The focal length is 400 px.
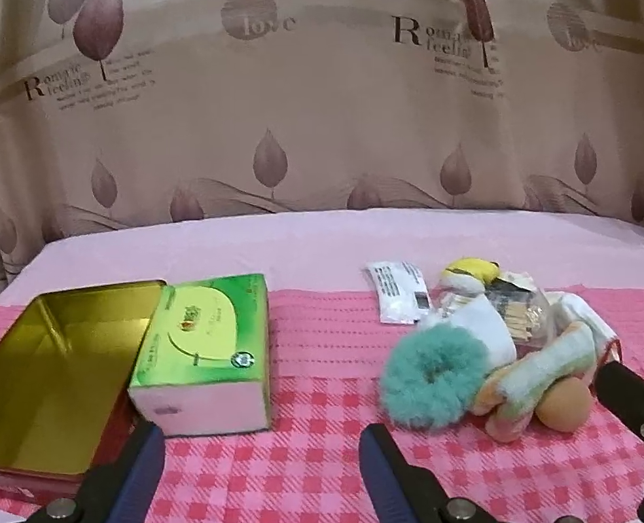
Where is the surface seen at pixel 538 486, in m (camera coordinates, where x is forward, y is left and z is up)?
(0.220, -0.161, -0.148)

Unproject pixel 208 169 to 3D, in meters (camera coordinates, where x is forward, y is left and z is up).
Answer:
(0.608, 0.175, 0.149)

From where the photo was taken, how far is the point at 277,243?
0.549m

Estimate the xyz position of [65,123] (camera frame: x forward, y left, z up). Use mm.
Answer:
(545, 416, 251)

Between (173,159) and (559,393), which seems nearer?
(559,393)

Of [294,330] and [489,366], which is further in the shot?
[294,330]

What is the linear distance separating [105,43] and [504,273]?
0.635m

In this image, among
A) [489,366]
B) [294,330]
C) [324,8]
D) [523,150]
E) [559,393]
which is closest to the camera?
[559,393]

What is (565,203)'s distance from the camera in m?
0.607

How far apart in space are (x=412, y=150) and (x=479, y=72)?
0.546ft

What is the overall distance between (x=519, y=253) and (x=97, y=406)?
1.747ft

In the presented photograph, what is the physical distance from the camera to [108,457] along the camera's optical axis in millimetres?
214

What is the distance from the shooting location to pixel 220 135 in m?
0.579

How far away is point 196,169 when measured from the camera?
0.607m

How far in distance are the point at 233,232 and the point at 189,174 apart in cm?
13.0

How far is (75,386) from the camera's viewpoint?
1.055 feet

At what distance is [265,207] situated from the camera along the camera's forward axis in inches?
25.26

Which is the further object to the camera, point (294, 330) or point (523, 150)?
point (523, 150)

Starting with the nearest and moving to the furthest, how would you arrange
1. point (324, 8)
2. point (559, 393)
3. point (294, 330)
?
1. point (559, 393)
2. point (294, 330)
3. point (324, 8)

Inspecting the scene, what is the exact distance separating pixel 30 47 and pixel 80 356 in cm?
53.3

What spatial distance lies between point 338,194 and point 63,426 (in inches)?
19.66

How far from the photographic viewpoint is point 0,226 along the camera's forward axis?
0.538m

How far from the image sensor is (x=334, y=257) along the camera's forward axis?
1.670ft
